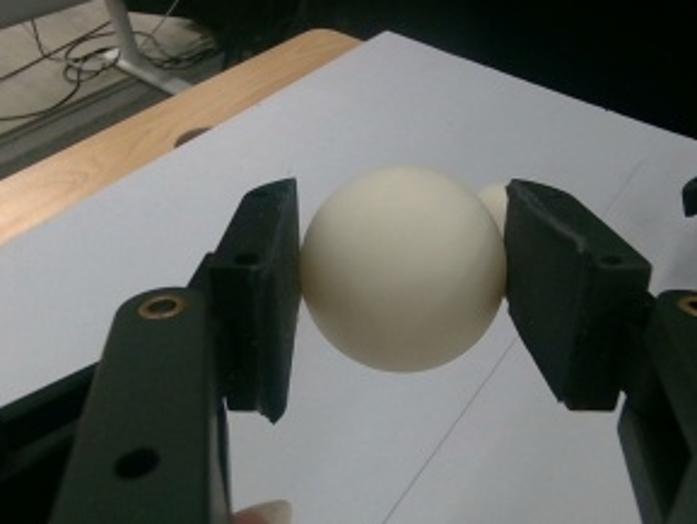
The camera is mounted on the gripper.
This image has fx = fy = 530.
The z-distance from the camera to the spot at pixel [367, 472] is 245 millimeters.
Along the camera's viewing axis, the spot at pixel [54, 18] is 2368 millimeters out.
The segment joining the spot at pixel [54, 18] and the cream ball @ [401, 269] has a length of 2835 millimeters.
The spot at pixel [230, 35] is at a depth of 1977 millimeters.
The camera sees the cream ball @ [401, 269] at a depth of 101 millimeters.
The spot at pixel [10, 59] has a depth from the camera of 2099 millimeters.
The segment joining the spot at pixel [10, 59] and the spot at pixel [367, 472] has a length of 2452 millimeters.
